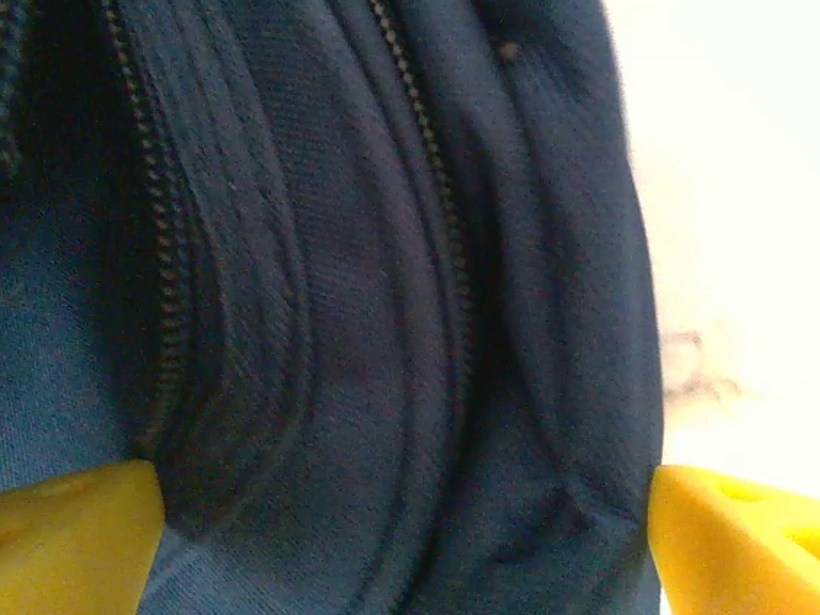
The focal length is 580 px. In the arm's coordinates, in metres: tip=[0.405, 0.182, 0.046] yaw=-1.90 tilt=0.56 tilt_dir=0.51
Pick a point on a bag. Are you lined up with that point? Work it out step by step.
Bag: at (370, 280)
Spot straight below the gripper: (401, 488)
Error right in the image ≈ -0.002 m
Error up in the image ≈ 0.034 m
Image right, in the arm's axes = (cos(yaw), sin(yaw)) = (cos(-1.90), sin(-1.90)) = (-0.323, -0.946)
Image up, in the arm's axes = (-sin(yaw), cos(yaw)) = (0.946, -0.323)
Move = error right × image right + error up × image up = -0.002 × (-0.323, -0.946) + 0.034 × (0.946, -0.323) = (0.033, -0.009) m
Goal = tip + move = (0.405, 0.182) + (0.033, -0.009) = (0.438, 0.173) m
Distance to move = √(0.033² + (-0.009)²) = 0.034 m
Lined up (within 0.02 m)? 0.034 ≥ 0.02, so no
